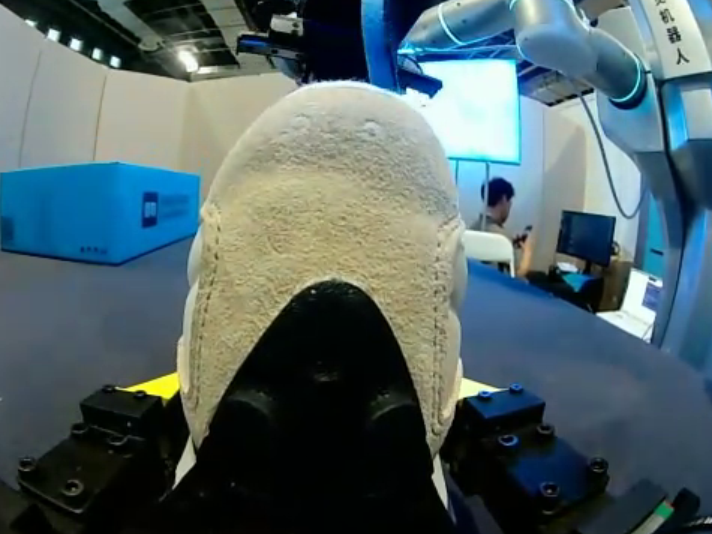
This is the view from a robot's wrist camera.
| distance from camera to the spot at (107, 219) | 318 millimeters |
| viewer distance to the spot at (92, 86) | 1451 millimeters |
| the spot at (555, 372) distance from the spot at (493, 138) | 1725 millimeters |
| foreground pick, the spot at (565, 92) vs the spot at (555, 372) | The spot at (555, 372) |
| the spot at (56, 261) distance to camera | 301 millimeters |
